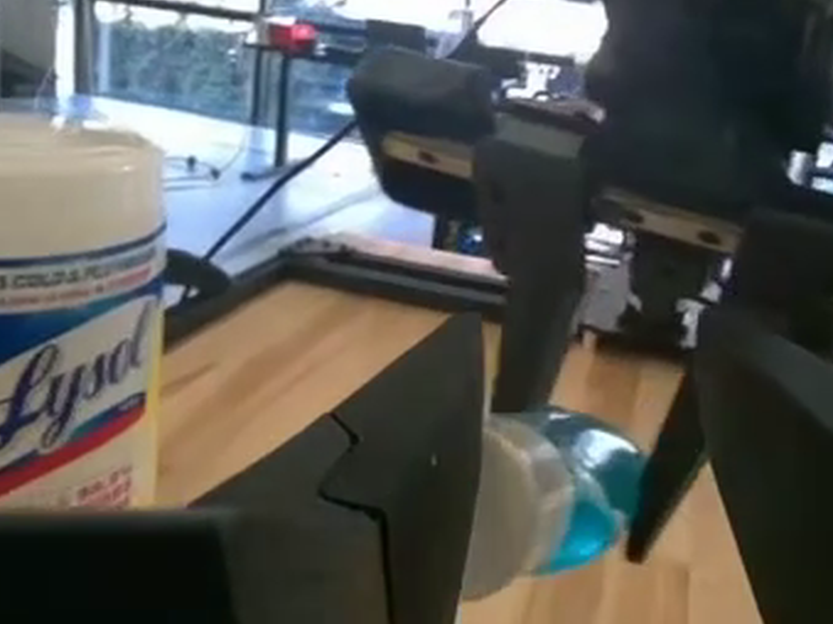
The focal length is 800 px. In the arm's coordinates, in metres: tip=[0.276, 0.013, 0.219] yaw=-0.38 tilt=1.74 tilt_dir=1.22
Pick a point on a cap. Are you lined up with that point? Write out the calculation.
Cap: pixel (502, 497)
Where the gripper would land, going straight down: (567, 513)
Gap right in the picture ≈ -0.011 m
Gap up in the picture ≈ -0.011 m (as if seen from straight overhead; perspective puts the point's pixel above the landing spot)
Picture right, in the arm's axes = (cos(yaw), sin(yaw)) = (cos(-0.38), sin(-0.38)) = (0.929, -0.371)
Picture up, in the arm's axes = (-sin(yaw), cos(yaw)) = (0.371, 0.929)
Move = gap right × picture right + gap up × picture up = -0.011 × (0.929, -0.371) + (-0.011) × (0.371, 0.929) = (-0.014, -0.006) m
Goal = tip + move = (0.276, 0.013) + (-0.014, -0.006) = (0.262, 0.007) m
Length of the move = √((-0.014)² + (-0.006)²) = 0.015 m
Lined up (within 0.02 m)? 0.015 < 0.02, so yes
